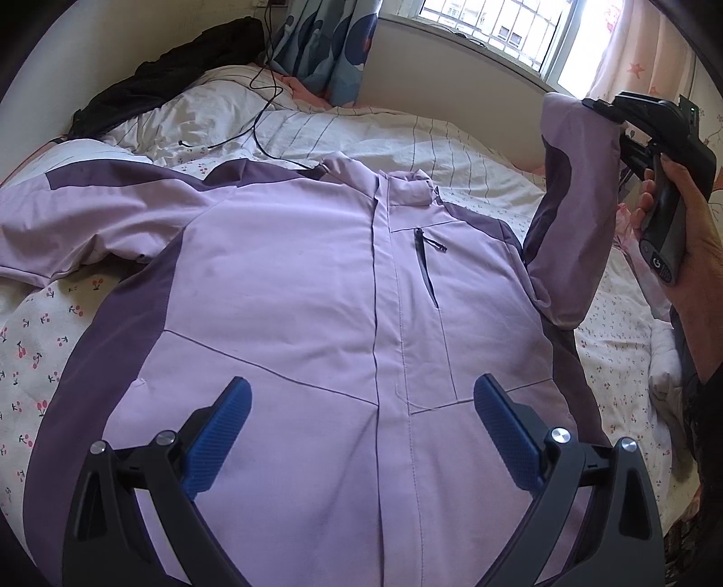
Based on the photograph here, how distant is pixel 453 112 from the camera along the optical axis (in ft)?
2.497

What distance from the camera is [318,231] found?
28.8cm

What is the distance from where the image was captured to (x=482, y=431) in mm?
180

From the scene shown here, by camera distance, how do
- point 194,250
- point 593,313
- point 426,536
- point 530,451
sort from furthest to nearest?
point 593,313, point 194,250, point 426,536, point 530,451

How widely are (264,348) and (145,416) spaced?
10.0cm

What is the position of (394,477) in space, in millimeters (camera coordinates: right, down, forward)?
(20, 109, 147)

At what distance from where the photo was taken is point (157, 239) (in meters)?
0.207

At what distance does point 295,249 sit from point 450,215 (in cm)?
24.4

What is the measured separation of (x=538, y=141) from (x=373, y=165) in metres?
0.777

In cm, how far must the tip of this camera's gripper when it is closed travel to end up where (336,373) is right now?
6.4

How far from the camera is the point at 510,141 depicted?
0.807 metres

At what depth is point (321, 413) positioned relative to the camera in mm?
167

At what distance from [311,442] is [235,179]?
1.063 ft

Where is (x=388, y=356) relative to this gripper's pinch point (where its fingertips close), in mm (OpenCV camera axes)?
(21, 8, 82)

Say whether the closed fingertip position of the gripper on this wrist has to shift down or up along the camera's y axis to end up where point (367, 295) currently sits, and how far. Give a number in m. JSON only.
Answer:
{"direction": "up", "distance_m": 0.041}

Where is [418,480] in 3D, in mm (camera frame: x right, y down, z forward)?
(36, 114, 148)

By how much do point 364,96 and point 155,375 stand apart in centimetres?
95.0

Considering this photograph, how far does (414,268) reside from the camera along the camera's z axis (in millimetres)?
289

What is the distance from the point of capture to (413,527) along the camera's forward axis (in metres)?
0.125

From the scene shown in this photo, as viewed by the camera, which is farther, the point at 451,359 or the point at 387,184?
the point at 387,184

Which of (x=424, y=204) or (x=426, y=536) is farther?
(x=424, y=204)

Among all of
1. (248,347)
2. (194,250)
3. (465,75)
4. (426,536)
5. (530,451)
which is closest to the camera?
(530,451)

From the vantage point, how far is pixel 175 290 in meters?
0.194

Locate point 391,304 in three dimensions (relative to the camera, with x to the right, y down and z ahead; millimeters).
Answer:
(26, 3, 249)

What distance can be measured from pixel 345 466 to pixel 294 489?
0.034 metres

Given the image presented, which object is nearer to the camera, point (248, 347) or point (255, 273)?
point (248, 347)

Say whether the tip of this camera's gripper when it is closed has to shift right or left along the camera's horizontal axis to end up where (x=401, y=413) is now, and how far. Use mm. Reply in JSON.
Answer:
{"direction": "right", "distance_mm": 27}
